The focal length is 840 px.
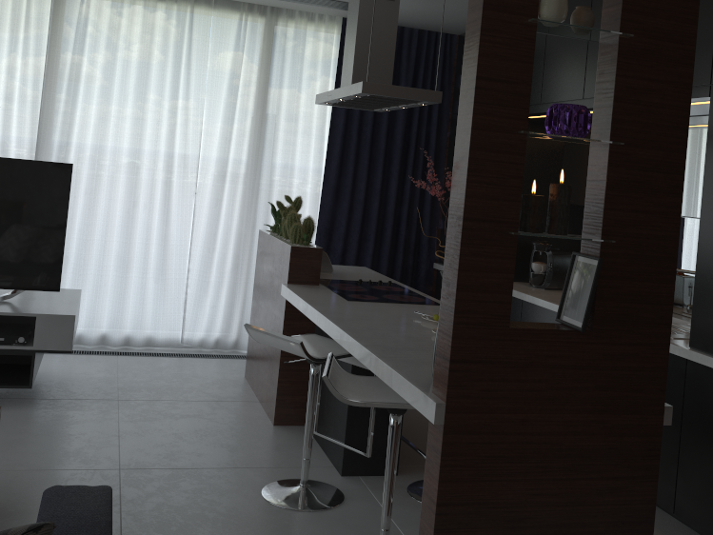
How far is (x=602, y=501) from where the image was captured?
8.57 feet

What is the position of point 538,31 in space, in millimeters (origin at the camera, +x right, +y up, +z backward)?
(556, 716, -2492)

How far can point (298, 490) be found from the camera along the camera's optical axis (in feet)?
12.1

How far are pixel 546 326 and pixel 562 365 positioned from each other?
117mm

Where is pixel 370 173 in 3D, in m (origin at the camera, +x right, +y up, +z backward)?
(0.11, 0.72, -6.43)

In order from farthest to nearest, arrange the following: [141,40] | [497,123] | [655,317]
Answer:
[141,40]
[655,317]
[497,123]

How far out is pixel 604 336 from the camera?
2.55 meters

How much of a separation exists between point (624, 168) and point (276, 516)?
77.3 inches

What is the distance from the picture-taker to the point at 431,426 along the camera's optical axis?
2.52m

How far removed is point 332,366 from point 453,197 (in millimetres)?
908

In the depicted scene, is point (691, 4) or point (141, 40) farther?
point (141, 40)

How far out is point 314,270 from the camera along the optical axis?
4603mm

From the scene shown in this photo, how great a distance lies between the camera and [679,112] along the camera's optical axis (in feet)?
8.29

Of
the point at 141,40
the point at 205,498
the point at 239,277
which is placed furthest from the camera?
the point at 239,277

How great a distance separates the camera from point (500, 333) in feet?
8.03

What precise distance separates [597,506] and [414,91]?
2401 mm

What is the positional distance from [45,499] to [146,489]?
4.87 feet

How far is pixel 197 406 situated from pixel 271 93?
8.08ft

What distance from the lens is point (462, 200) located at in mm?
2384

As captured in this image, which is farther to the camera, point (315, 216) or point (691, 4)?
point (315, 216)

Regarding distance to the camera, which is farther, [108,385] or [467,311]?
[108,385]

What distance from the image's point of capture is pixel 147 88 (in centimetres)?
589

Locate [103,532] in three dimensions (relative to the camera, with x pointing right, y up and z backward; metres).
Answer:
(-0.58, -0.60, -2.03)
